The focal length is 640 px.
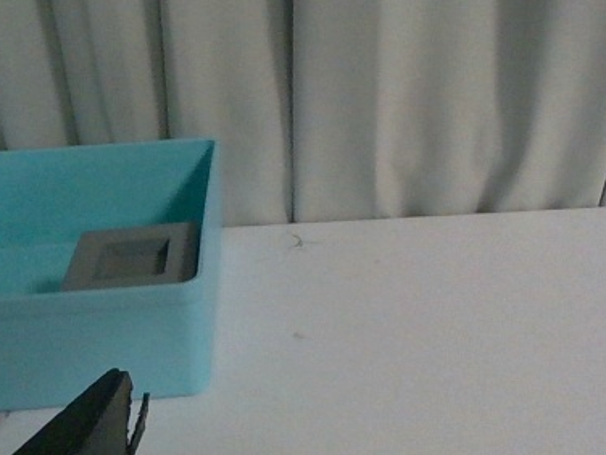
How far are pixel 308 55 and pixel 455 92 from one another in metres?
0.145

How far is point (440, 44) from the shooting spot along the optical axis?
57.2 cm

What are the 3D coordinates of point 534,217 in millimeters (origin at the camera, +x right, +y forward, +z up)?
(245, 674, 11)

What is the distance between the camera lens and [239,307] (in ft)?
1.825

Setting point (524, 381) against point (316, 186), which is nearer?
point (524, 381)

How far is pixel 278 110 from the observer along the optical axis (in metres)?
0.603

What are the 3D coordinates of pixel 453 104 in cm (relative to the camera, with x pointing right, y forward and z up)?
(14.2, 60.3, 11.6)

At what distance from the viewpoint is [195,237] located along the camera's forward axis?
1.630 ft

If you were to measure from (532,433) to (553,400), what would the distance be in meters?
0.037

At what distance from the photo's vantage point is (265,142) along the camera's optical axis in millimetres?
622

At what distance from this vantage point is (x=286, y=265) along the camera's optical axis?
61.0 centimetres

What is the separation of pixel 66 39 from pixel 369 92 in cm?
26.6

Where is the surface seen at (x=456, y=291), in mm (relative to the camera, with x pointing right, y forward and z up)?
(137, 568, -56)

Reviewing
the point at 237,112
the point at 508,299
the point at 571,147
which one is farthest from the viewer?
the point at 571,147

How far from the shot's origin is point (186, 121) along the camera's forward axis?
0.597 meters

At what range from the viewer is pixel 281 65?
1.897ft

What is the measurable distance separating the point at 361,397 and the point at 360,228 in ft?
0.773

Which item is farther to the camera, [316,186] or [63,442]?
[316,186]

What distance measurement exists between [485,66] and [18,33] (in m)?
0.412

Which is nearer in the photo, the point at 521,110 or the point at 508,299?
the point at 508,299

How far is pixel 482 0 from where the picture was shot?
553 millimetres

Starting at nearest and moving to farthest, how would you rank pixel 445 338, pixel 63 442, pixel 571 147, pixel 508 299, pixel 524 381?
pixel 63 442, pixel 524 381, pixel 445 338, pixel 508 299, pixel 571 147

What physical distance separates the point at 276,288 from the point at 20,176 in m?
0.264
